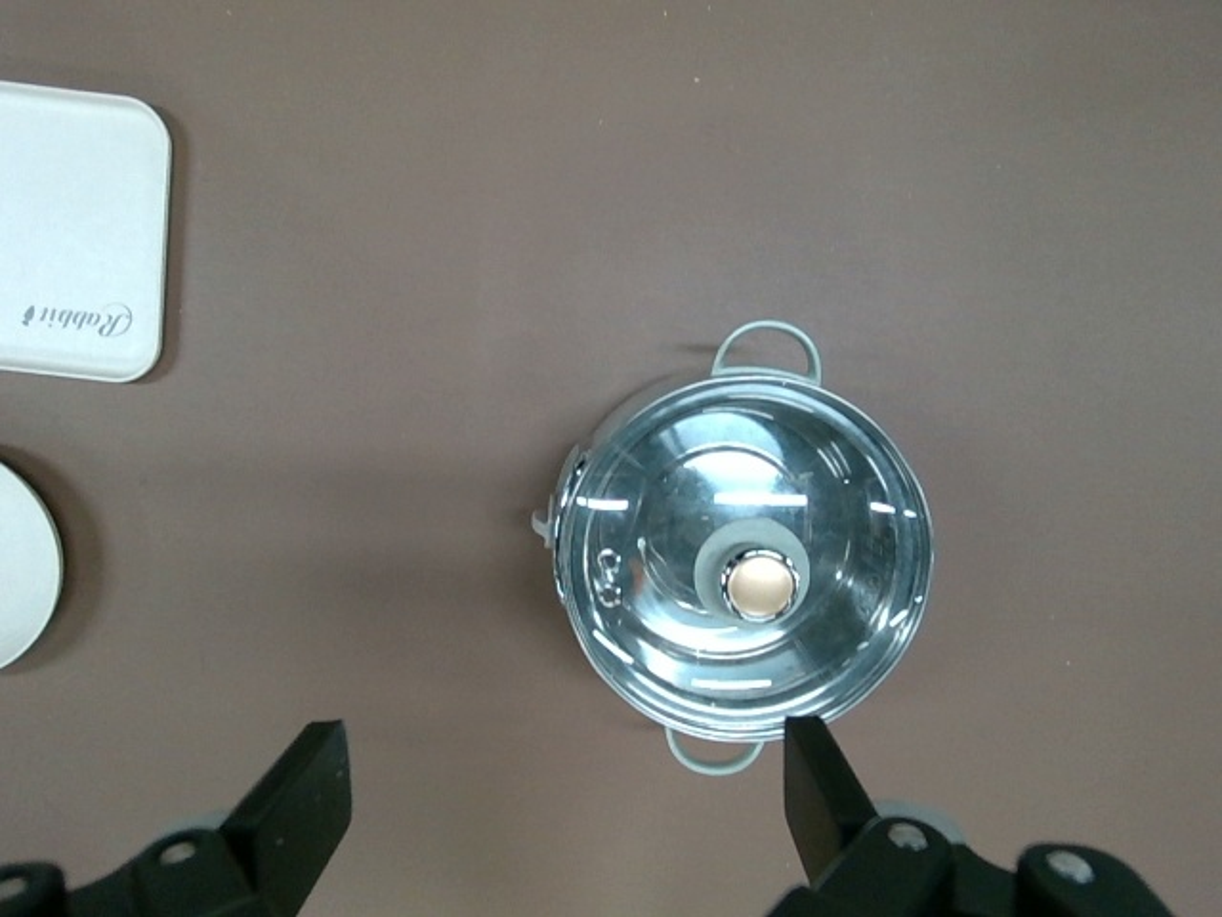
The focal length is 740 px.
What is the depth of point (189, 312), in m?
0.591
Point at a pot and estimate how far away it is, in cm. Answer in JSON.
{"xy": [736, 530], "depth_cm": 45.8}
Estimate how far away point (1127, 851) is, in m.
0.636
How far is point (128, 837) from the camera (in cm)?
63.4
